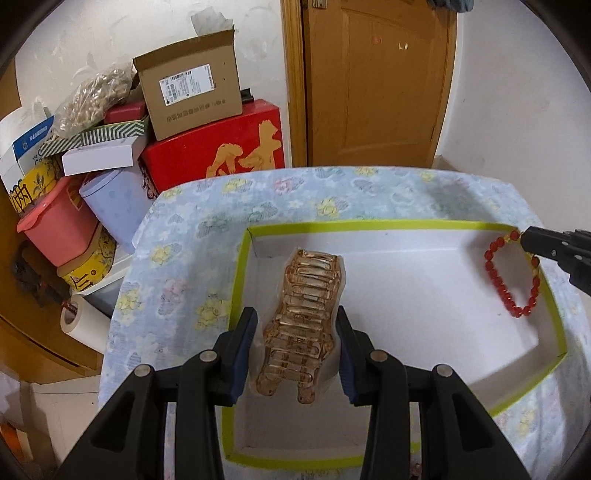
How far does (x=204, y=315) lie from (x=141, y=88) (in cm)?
57.0

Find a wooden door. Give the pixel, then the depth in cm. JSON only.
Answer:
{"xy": [373, 80], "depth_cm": 64.8}

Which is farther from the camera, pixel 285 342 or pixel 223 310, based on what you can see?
pixel 223 310

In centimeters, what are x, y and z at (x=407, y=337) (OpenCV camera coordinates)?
(7.9, 5.8, 13.4)

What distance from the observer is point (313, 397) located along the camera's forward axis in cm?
7.8

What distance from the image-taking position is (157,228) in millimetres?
219

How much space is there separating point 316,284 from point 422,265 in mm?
113

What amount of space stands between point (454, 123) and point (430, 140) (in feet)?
0.711

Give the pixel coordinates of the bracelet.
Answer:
(498, 285)

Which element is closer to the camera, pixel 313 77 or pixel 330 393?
pixel 330 393

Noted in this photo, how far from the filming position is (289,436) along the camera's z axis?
101mm

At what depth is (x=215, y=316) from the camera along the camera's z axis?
6.06 inches

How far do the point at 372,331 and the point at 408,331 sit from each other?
1.07 inches

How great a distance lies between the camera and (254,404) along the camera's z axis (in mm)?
114

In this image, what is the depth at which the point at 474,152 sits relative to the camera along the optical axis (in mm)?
856

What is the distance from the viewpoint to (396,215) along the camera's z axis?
0.687ft

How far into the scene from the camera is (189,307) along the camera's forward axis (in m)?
0.159

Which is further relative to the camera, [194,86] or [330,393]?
[194,86]

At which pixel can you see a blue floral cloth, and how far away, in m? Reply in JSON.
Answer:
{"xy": [207, 229], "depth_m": 0.210}

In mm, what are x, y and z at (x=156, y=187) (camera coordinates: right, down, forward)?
(-383, -188, 540)

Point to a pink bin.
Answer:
(59,226)
